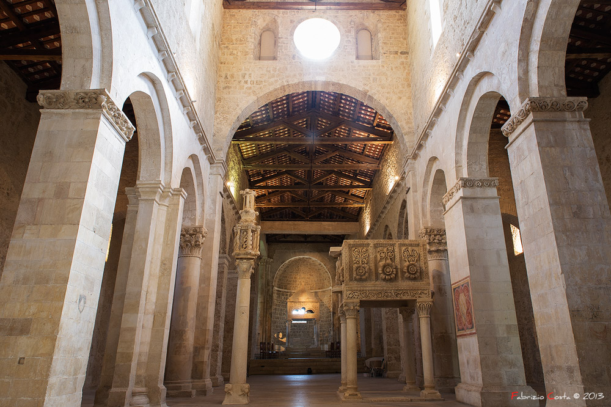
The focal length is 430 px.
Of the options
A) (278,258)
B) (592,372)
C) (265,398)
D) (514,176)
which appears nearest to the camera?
(592,372)

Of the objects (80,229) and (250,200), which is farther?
(250,200)

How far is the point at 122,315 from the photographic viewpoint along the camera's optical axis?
8.41 meters

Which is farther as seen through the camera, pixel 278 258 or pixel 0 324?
pixel 278 258

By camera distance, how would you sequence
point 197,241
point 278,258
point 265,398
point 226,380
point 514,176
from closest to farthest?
point 514,176 < point 265,398 < point 197,241 < point 226,380 < point 278,258

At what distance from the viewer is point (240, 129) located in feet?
58.0

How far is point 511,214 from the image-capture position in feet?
46.5

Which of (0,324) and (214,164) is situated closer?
(0,324)

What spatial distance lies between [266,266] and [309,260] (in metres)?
3.75

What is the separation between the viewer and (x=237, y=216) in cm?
1897

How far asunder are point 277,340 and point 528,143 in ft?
84.2

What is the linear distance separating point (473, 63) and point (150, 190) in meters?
7.28

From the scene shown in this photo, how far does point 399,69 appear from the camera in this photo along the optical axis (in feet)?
48.0

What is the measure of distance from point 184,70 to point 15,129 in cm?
489

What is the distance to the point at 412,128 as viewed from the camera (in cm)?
1383

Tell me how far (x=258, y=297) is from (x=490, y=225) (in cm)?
2093

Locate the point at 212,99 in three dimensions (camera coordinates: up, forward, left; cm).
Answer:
(331, 1379, 296)

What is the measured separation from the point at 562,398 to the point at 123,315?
7377mm

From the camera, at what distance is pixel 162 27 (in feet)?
28.2

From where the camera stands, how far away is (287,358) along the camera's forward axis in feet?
79.7

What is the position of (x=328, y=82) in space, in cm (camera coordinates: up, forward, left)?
(407, 1447, -77)

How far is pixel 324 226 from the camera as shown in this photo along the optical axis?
26.2 metres

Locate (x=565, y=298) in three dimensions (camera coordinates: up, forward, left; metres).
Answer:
(-1.20, 5.43, -3.27)
